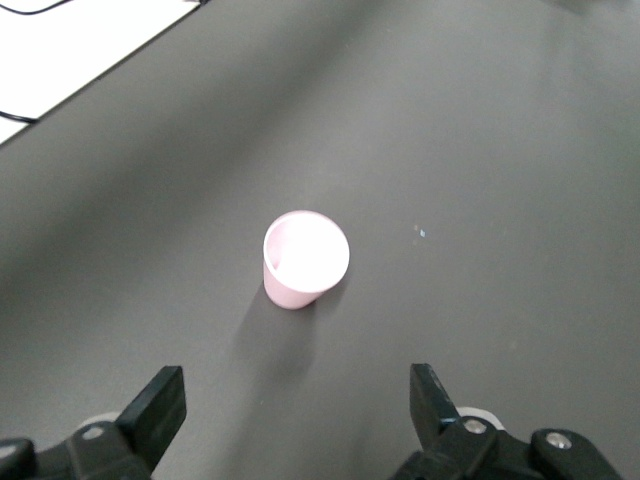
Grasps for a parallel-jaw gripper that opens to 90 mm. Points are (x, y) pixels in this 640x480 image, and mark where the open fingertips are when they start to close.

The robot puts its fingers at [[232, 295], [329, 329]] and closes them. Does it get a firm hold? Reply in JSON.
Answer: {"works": false, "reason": "slips"}

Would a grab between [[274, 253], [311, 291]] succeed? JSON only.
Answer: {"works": false, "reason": "too_narrow"}

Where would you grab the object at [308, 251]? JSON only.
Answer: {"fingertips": [[255, 246], [340, 289]]}

